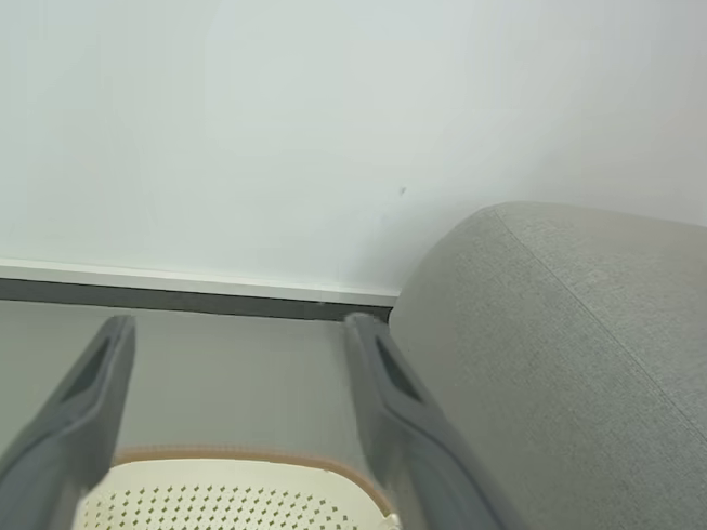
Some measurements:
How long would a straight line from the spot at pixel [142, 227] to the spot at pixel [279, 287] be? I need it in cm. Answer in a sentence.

The vector from the spot at pixel [142, 227] to the spot at pixel [279, 287] has a length of 23.0 centimeters.

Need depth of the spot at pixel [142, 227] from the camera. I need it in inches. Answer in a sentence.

The spot at pixel [142, 227] appears at a camera distance of 26.4 inches.

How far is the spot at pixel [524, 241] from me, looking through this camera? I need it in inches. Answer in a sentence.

In camera coordinates, the spot at pixel [524, 241] has a depth of 24.6 inches.

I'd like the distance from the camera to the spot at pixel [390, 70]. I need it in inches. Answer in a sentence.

Along the camera's viewing axis, the spot at pixel [390, 70] is 26.7 inches out.

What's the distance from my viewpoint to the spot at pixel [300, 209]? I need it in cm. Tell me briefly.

The spot at pixel [300, 209] sits 74.7 centimeters from the camera.

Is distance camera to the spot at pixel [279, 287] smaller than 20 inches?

No

